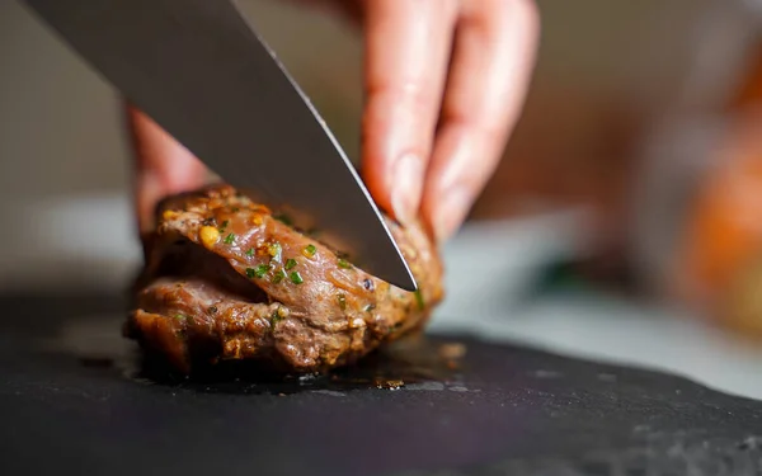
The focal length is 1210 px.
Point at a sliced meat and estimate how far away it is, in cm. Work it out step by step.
Location: (267, 290)
Edge pixels: (142, 277), (434, 305)
Apparent size = √((434 − 142)² + (305 − 277)²) = 293 px
Physical size ≈ 6.3 cm
Distance from the camera = focal length × physical size ÷ apparent size = 1210 × 6.3 ÷ 293 = 26.0 cm
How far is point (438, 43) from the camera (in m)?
0.318
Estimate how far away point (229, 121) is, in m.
0.260
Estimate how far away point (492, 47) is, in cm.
34.0
